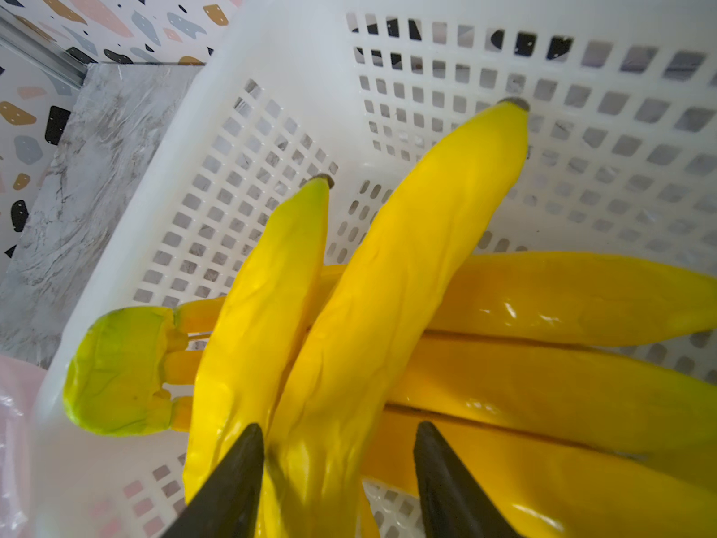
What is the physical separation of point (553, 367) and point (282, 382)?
0.091 metres

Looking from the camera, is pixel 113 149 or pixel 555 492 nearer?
pixel 555 492

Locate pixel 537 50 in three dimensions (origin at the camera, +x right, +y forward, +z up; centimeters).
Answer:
(5.9, 10.3, 6.8)

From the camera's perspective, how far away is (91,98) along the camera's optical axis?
38.7cm

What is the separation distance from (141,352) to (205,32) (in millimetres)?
313

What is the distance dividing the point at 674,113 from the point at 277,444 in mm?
149

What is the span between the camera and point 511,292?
0.373 feet

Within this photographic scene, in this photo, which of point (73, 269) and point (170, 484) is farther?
point (73, 269)

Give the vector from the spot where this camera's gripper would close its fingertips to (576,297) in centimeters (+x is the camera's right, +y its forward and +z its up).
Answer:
(7.8, 1.0, 4.1)

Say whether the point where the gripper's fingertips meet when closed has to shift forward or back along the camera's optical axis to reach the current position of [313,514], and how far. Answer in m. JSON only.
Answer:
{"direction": "back", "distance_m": 0.020}

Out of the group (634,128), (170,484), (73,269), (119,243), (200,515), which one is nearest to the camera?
(200,515)

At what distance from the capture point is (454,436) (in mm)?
114

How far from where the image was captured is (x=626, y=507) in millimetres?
91

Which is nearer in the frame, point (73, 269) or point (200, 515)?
point (200, 515)

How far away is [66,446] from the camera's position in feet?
0.438

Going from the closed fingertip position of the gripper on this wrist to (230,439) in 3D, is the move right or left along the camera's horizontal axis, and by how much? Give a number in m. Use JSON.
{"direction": "left", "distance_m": 0.031}

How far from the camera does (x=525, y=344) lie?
11.6cm

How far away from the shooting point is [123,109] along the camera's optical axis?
352 mm

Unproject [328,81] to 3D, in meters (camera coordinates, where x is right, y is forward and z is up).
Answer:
(-0.017, 0.159, 0.093)

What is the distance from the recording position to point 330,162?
7.65 inches

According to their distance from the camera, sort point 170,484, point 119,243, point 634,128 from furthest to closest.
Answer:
point 170,484, point 119,243, point 634,128

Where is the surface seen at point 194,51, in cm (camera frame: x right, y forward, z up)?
(-18.1, 31.7, 22.2)

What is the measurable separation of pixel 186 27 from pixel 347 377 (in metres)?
0.365

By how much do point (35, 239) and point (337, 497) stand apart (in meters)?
0.523

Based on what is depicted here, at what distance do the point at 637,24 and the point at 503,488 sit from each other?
13.4cm

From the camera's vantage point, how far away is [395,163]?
0.640 ft

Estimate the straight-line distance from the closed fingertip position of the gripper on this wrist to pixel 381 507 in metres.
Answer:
0.104
